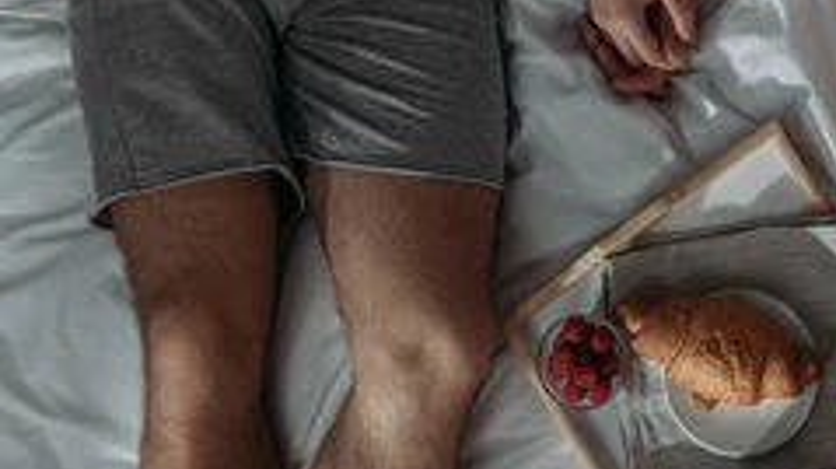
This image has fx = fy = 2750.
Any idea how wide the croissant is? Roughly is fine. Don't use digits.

nine centimetres

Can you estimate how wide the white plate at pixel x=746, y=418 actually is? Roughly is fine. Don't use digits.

thirteen centimetres

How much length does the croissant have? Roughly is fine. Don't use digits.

sixteen centimetres

